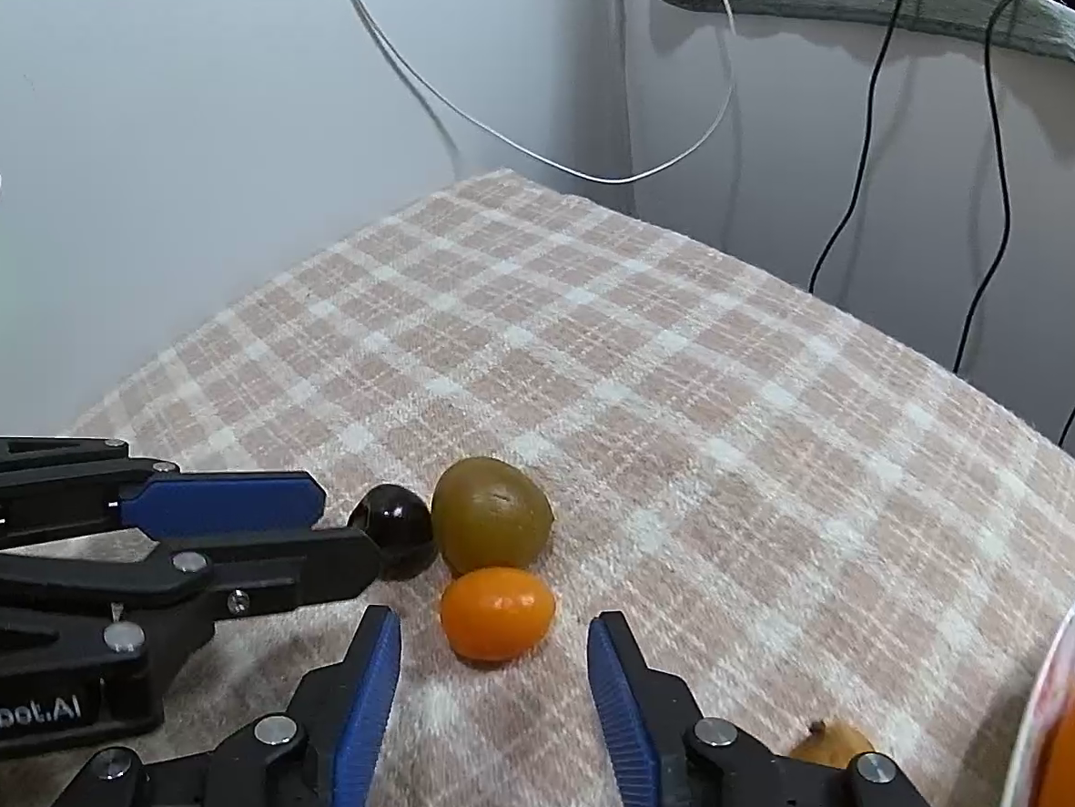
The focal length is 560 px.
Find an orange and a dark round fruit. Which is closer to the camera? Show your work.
Orange: at (496, 616), depth ≈ 13.3 cm
Dark round fruit: at (390, 513), depth ≈ 15.5 cm
Depths: 13.3 < 15.5
Closer to the camera: orange
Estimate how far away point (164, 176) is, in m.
0.228
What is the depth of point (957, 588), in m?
0.125
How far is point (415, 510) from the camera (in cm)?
15.8
